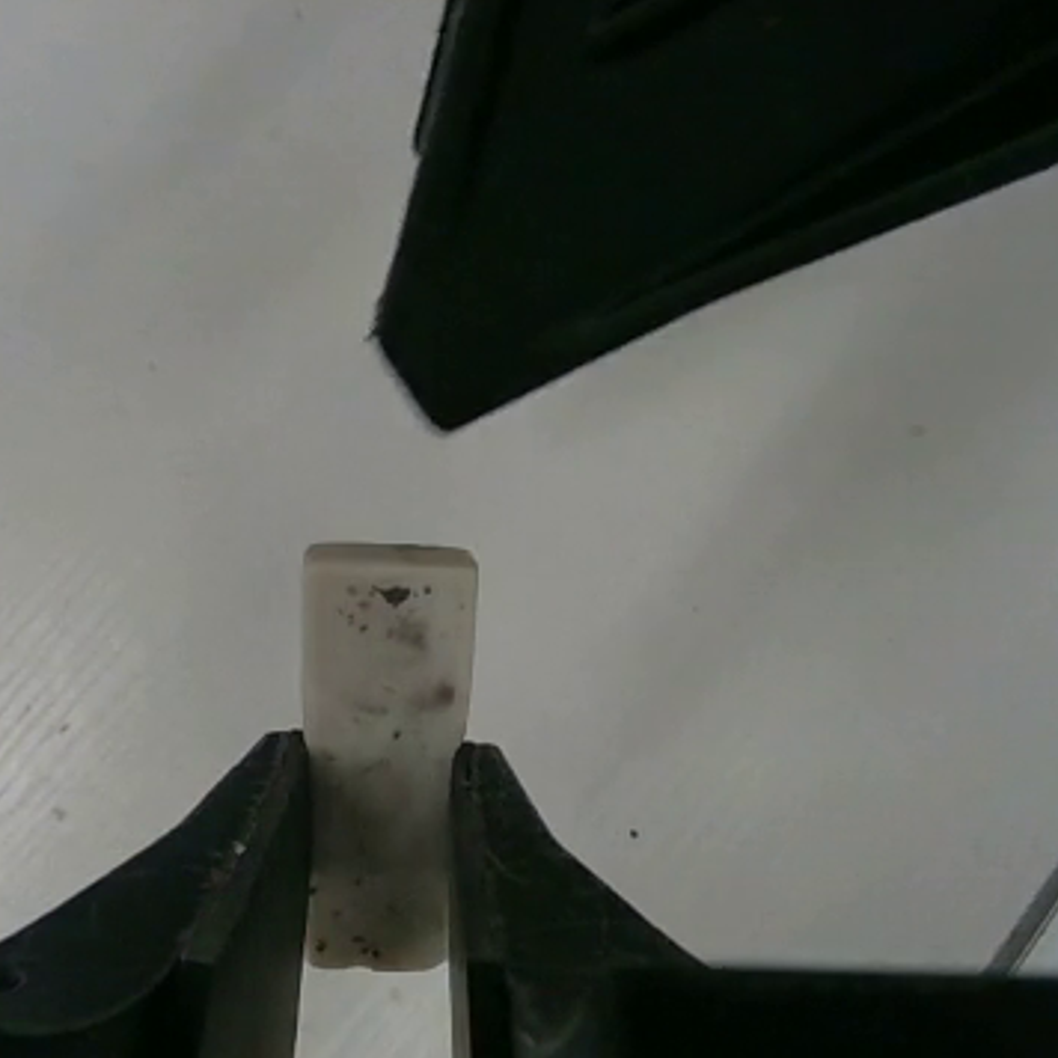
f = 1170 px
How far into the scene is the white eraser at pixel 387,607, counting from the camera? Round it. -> 13 centimetres
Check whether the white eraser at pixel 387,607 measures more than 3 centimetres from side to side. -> No
